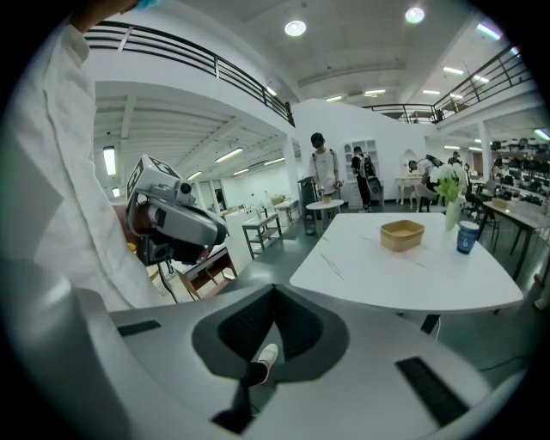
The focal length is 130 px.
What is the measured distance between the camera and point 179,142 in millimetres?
2313

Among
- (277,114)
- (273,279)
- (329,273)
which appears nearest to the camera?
(329,273)

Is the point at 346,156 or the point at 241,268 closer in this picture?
the point at 241,268

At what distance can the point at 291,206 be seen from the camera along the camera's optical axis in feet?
10.945

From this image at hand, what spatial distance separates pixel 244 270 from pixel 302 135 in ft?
13.347

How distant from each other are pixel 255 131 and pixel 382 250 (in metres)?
3.904

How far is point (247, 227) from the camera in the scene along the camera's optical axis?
2225 millimetres

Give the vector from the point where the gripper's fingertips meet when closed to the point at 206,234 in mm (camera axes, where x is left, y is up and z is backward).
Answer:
(66, 39, -16)

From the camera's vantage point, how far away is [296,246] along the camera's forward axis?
7.149ft

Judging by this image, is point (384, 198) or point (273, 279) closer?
point (273, 279)

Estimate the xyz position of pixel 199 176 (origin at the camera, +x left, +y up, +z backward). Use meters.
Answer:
(3.247, 1.859, -4.761)

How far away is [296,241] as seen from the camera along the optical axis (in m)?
2.356

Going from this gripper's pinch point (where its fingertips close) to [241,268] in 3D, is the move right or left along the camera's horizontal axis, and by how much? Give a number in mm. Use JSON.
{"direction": "left", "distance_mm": 622}

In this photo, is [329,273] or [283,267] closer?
[329,273]

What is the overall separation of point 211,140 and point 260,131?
1378 millimetres

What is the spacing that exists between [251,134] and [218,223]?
399.4 centimetres

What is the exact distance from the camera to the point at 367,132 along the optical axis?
2.774 metres

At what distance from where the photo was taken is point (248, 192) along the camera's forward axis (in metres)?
5.404

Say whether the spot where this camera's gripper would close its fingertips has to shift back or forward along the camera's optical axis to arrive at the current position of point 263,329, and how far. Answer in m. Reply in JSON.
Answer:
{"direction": "back", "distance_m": 0.022}

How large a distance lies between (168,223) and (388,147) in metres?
4.556

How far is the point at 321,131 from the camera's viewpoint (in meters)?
3.315

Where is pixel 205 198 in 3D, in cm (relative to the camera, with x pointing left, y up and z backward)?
(308.9, 95.2, -510.1)

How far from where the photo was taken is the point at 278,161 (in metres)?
4.609

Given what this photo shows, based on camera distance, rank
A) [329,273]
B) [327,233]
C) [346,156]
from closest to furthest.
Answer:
[329,273]
[327,233]
[346,156]

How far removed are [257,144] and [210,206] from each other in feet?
10.589

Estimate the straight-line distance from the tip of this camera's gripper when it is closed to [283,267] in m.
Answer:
1.688

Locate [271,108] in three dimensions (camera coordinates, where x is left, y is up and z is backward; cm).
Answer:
(16.1, 284.8, -265.6)
